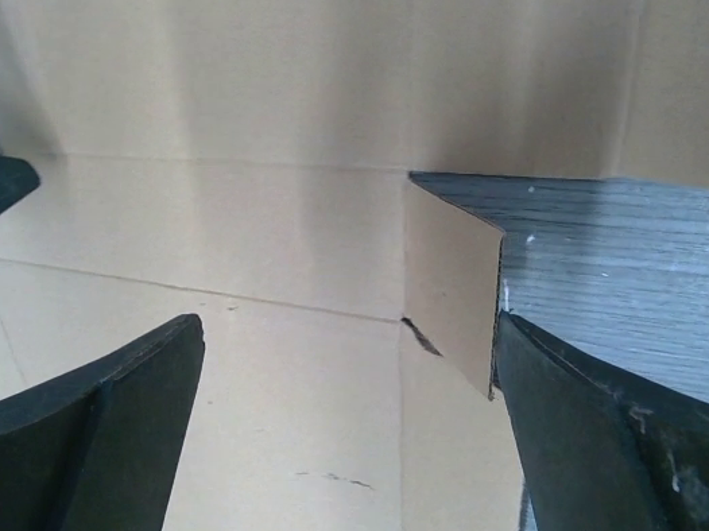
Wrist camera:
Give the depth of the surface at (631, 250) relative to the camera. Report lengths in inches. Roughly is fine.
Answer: 7
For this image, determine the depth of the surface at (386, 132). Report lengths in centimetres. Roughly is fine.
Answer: 18
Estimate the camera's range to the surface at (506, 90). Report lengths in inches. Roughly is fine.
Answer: 6
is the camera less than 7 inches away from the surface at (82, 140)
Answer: No.
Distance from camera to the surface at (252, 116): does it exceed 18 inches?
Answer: No.
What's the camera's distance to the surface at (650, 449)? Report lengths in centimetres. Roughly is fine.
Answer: 7
